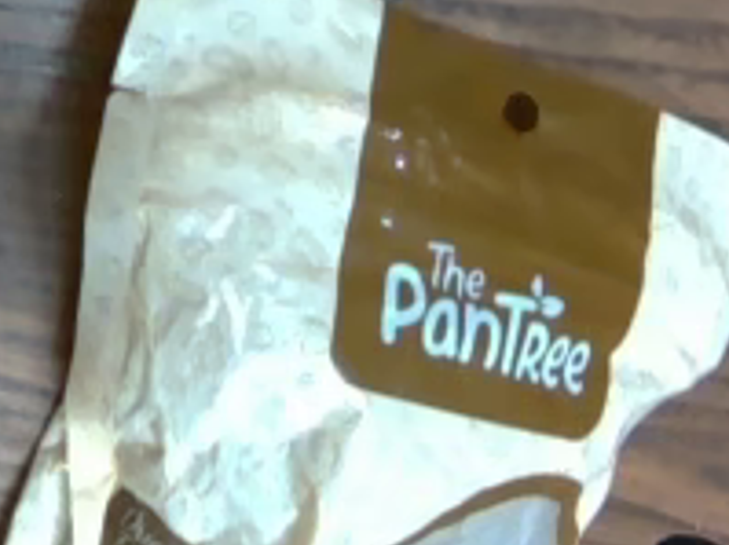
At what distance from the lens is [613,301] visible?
0.239 meters

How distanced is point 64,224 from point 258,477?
0.057m

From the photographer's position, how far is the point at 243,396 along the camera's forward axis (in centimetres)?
20.0

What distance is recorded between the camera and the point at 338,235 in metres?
0.203

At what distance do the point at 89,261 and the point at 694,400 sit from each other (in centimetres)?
15.3

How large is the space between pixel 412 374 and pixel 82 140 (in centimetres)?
7.1

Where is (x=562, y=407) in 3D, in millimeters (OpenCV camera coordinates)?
(34, 24, 235)

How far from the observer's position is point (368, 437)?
0.688 feet

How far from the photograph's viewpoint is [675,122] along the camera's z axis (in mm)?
257

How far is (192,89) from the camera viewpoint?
0.195m

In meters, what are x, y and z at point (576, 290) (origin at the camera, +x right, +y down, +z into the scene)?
(0.036, 0.003, 0.232)

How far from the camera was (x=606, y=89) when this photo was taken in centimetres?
24.4

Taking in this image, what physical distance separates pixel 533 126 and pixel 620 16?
3.7cm

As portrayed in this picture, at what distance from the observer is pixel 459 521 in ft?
0.755

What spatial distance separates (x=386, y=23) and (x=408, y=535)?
9.0 centimetres

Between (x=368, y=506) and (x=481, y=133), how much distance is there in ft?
0.224

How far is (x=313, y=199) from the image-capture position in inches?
7.91

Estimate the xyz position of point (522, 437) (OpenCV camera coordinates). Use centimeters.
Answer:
(2.6, 2.9, 23.1)
